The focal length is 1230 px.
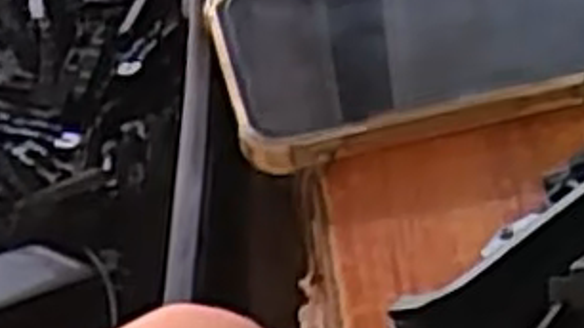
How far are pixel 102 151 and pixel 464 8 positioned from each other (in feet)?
1.672

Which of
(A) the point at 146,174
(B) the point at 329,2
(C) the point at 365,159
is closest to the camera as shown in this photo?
(C) the point at 365,159

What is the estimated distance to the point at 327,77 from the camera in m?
0.382

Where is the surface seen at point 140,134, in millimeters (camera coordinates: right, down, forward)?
(-106, -21, 873)

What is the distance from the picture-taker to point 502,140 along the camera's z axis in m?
0.374

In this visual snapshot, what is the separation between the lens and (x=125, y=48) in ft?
3.055

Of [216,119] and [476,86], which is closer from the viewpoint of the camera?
[476,86]

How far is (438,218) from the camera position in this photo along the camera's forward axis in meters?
0.353

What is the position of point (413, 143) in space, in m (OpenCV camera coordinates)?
(0.036, -0.006, 0.369)

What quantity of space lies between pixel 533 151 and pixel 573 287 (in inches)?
3.40

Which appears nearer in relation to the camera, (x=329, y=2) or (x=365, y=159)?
(x=365, y=159)

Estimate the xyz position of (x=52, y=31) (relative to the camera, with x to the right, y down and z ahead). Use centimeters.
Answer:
(-18.5, -10.3, 97.0)

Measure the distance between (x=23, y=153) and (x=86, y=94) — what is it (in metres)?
0.067

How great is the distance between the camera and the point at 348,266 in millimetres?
341

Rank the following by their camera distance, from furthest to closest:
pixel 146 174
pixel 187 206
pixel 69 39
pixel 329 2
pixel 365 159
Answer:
1. pixel 69 39
2. pixel 146 174
3. pixel 187 206
4. pixel 329 2
5. pixel 365 159

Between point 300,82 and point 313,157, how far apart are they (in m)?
0.030

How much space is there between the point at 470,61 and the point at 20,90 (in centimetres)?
60.0

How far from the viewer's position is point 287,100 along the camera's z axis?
0.379 metres

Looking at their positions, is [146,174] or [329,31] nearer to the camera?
[329,31]

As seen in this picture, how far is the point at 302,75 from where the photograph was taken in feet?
1.259

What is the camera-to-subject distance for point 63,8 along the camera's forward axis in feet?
3.241

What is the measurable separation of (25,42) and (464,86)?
662 millimetres

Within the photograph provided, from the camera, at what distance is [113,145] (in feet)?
2.858
